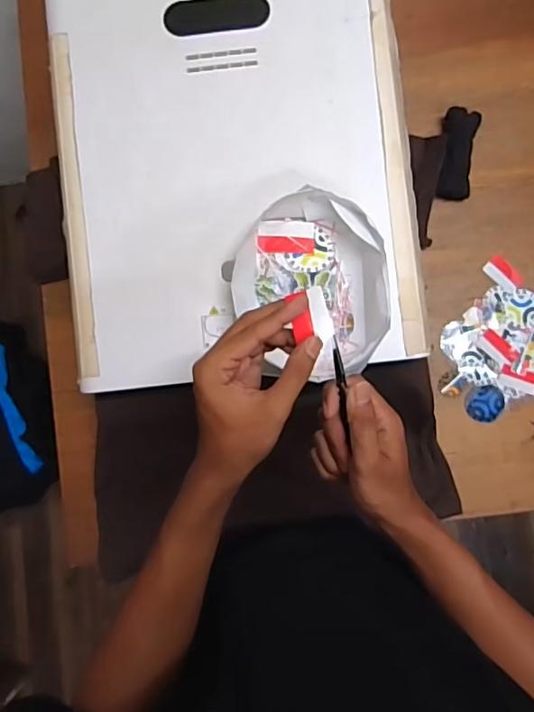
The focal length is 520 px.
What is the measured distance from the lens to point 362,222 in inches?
21.69

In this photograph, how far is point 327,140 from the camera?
607mm

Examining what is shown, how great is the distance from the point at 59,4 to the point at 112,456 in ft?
1.823

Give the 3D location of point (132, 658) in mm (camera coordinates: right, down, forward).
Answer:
(-103, 231, 400)

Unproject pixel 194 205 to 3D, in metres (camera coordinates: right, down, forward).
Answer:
(-0.083, -0.172, 0.602)

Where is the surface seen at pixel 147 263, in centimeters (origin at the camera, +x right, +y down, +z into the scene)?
(-13.7, -10.6, 59.9)

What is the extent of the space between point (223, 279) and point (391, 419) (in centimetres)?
26.3

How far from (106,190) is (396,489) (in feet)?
1.487

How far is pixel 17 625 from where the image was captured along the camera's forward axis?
1497mm

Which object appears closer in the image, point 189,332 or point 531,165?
point 189,332

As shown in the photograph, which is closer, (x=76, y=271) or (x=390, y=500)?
(x=390, y=500)

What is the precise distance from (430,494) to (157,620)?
0.450 meters

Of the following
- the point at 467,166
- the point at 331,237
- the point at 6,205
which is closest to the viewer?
the point at 331,237

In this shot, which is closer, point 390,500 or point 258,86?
point 390,500

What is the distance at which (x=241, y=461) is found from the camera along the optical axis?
39.8cm

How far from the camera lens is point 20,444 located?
0.942 metres

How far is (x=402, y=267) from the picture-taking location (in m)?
0.594

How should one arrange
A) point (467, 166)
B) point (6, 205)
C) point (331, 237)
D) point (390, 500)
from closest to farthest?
point (390, 500) → point (331, 237) → point (467, 166) → point (6, 205)

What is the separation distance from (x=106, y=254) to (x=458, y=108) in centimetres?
53.1

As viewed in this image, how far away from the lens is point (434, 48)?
76.7 cm

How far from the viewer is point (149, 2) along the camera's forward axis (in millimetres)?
614

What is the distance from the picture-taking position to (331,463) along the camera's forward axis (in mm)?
452

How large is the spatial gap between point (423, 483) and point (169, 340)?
1.337 ft
